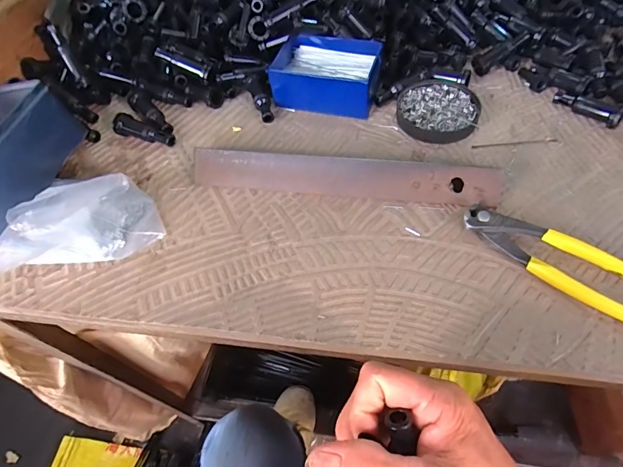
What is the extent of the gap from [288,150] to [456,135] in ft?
0.574

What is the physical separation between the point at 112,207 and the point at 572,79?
19.16 inches

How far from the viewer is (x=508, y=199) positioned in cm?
35.9

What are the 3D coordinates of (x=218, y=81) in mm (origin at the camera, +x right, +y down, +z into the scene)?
(-107, -176, 475)

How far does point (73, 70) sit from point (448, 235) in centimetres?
45.7

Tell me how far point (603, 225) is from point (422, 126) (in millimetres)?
188

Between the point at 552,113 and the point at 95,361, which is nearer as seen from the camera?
the point at 552,113

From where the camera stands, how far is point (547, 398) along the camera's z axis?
0.964 m

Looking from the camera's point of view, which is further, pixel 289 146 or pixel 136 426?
pixel 136 426

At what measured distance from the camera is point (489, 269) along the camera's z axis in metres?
0.322

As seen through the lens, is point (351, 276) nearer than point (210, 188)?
Yes

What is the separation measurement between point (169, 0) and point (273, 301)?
41.2 cm

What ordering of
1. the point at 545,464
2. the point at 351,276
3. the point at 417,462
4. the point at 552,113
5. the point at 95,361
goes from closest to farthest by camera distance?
the point at 417,462 < the point at 351,276 < the point at 552,113 < the point at 95,361 < the point at 545,464

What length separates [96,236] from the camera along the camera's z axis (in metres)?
0.365

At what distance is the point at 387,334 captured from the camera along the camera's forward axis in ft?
0.983

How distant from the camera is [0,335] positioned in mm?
521

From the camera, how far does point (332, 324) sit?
30.8 centimetres

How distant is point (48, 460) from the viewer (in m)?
1.009

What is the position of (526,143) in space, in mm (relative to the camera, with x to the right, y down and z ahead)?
(217, -91, 399)

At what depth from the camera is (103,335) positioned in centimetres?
60.7

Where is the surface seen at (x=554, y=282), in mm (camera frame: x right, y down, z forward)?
(187, 38, 304)

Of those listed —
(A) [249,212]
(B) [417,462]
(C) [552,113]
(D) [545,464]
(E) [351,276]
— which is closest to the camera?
(B) [417,462]

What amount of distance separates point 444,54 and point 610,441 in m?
0.856
